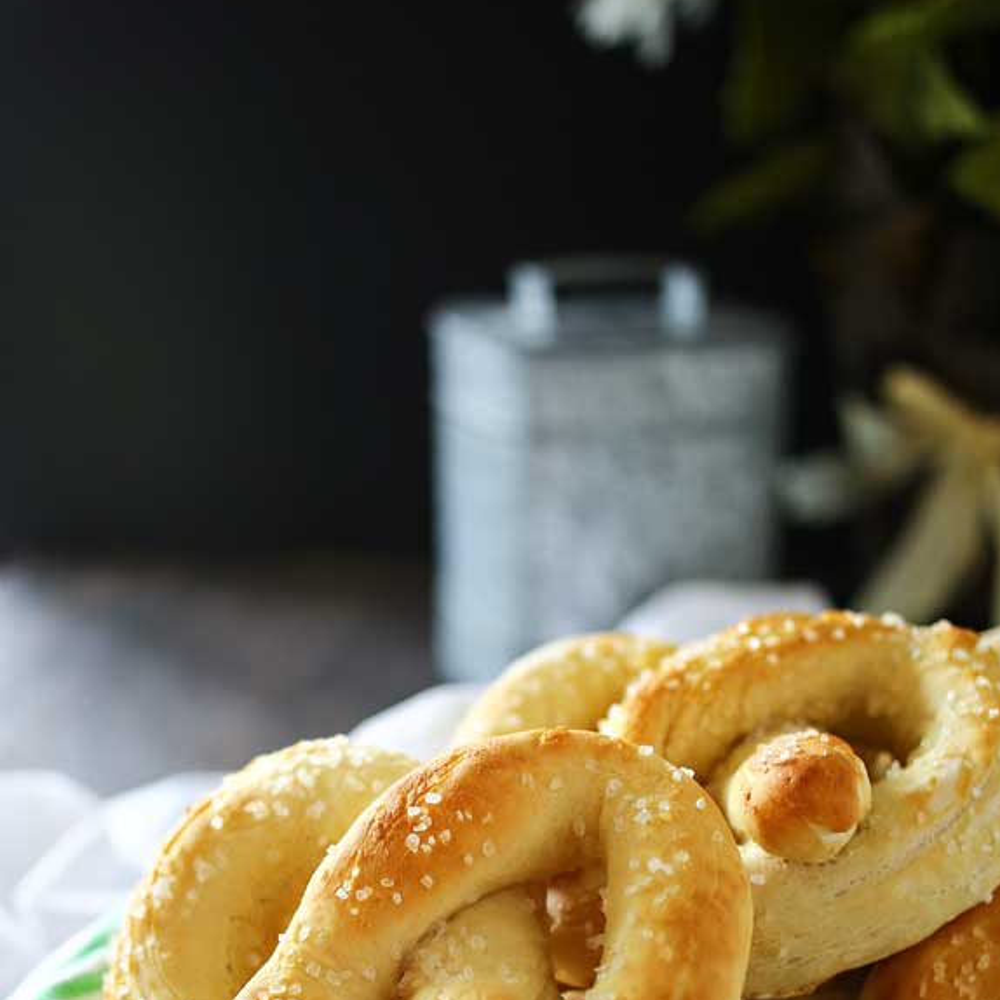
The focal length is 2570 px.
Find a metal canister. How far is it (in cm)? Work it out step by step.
Position in the image: (594, 450)
Edge pixels: (441, 669), (706, 293)
Apparent span = √((706 − 441)² + (669 − 293)²) = 460 px
Physical span ≈ 14.5 cm
Distance = focal length × physical span ÷ apparent span = 2570 × 14.5 ÷ 460 = 81.0 cm
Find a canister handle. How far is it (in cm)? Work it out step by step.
Position in the image: (598, 276)
Edge pixels: (507, 291), (706, 290)
Apparent span = √((706 − 507)² + (291 − 290)²) = 199 px
Physical span ≈ 6.2 cm
Distance = focal length × physical span ÷ apparent span = 2570 × 6.2 ÷ 199 = 80.1 cm
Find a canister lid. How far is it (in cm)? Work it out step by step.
Position in the image: (600, 347)
Edge pixels: (432, 354), (784, 337)
Apparent span = √((784 − 432)² + (354 − 337)²) = 352 px
Physical span ≈ 11.0 cm
Distance = focal length × physical span ÷ apparent span = 2570 × 11.0 ÷ 352 = 80.3 cm
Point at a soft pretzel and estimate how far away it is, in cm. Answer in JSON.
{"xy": [434, 882], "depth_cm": 48.6}
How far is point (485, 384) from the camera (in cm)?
80.3
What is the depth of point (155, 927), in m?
0.51
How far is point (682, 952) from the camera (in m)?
0.48
